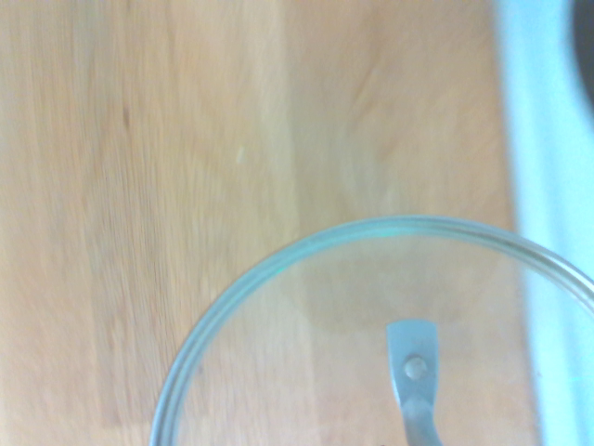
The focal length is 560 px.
is pixel x=440, y=114 further away than 600 mm from cam
Reply YES or NO. NO
Tell me how far into the scene pixel x=574, y=73 sits, measured from the camera. around 271 mm
How far is it from pixel x=396, y=144 over to pixel x=440, y=114? around 25 mm
